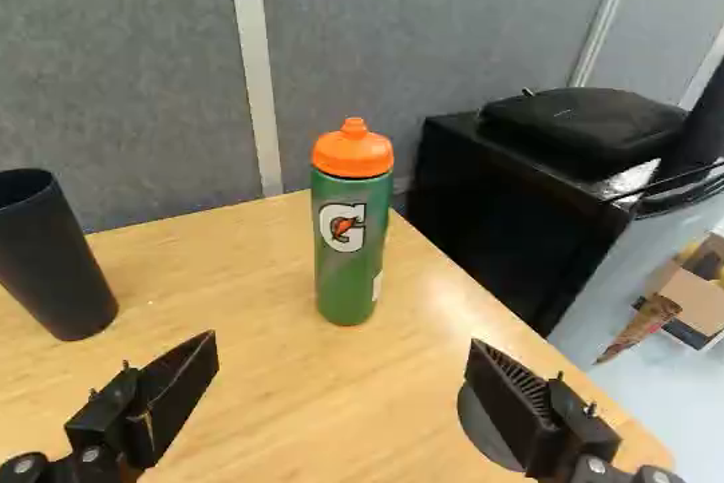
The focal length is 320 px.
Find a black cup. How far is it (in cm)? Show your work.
Pixel: (32, 260)
Edges: (0, 283), (74, 214)
Apparent size = √((74 - 0)² + (283 - 214)²) = 101 px
True size ≈ 8.7 cm
Distance = focal length × true size / apparent size = 320 × 8.7 / 101 = 27.6 cm
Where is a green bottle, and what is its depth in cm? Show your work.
Pixel: (348, 256)
Edges: (312, 222), (388, 222)
Apparent size = 388 - 312 = 76 px
True size ≈ 7.1 cm
Distance = focal length × true size / apparent size = 320 × 7.1 / 76 = 29.9 cm
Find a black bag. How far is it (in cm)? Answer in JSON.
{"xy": [584, 123], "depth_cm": 52.4}
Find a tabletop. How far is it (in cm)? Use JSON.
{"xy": [262, 406], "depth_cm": 30.0}
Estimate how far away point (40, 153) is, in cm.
43.6
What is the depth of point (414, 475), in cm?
25.8
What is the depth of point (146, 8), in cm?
40.1
